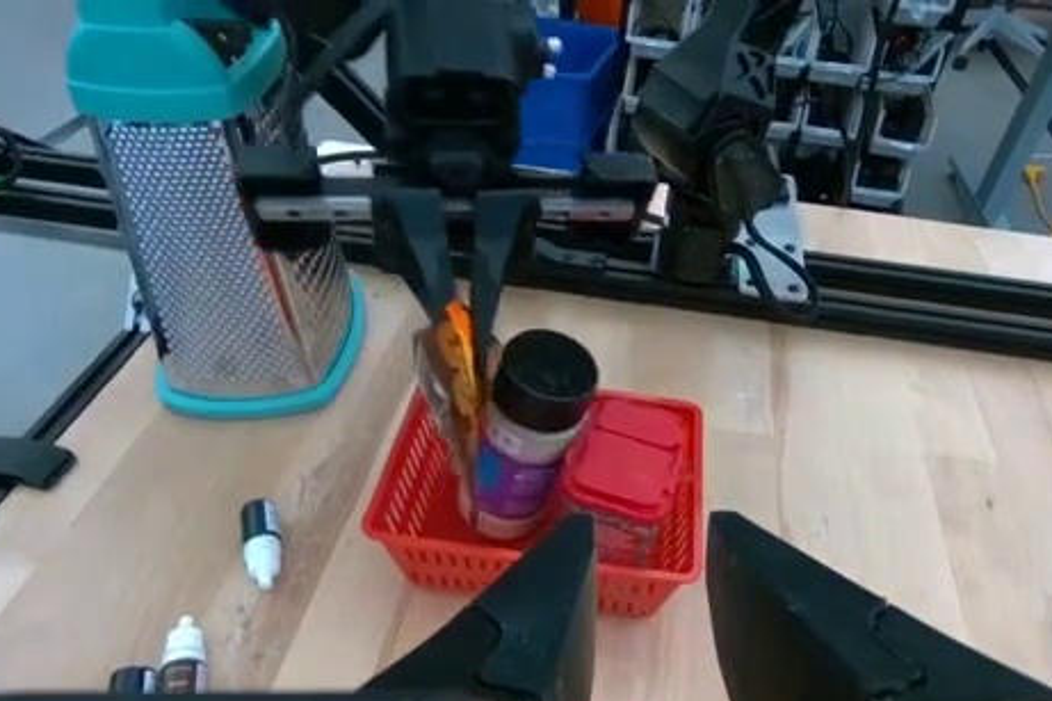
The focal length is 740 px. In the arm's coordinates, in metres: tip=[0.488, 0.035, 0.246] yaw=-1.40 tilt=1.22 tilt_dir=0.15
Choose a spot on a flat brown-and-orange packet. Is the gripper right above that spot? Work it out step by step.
Flat brown-and-orange packet: at (450, 364)
Where the gripper would land: below the picture
Offset right in the picture ≈ -0.056 m
Offset up in the picture ≈ 0.168 m
Picture right, in the arm's axes = (cos(yaw), sin(yaw)) = (cos(-1.40), sin(-1.40)) = (0.170, -0.985)
Picture up, in the arm's axes = (-sin(yaw), cos(yaw)) = (0.985, 0.170)
Move = offset right · picture right + offset up · picture up = -0.056 · (0.170, -0.985) + 0.168 · (0.985, 0.170) = (0.156, 0.084) m
Target = tip + move = (0.488, 0.035) + (0.156, 0.084) = (0.644, 0.119) m
Distance to move = √(0.156² + 0.084²) = 0.177 m
Lined up (within 0.02 m)? 0.177 ≥ 0.02, so no
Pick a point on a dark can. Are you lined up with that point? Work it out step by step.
Dark can: at (526, 423)
Where the gripper would land: below the picture
Offset right in the picture ≈ -0.026 m
Offset up in the picture ≈ 0.171 m
Picture right, in the arm's axes = (cos(yaw), sin(yaw)) = (cos(-1.40), sin(-1.40)) = (0.170, -0.985)
Picture up, in the arm's axes = (-sin(yaw), cos(yaw)) = (0.985, 0.170)
Move = offset right · picture right + offset up · picture up = -0.026 · (0.170, -0.985) + 0.171 · (0.985, 0.170) = (0.164, 0.055) m
Target = tip + move = (0.488, 0.035) + (0.164, 0.055) = (0.652, 0.090) m
Distance to move = √(0.164² + 0.055²) = 0.173 m
Lined up (within 0.02 m)? 0.173 ≥ 0.02, so no
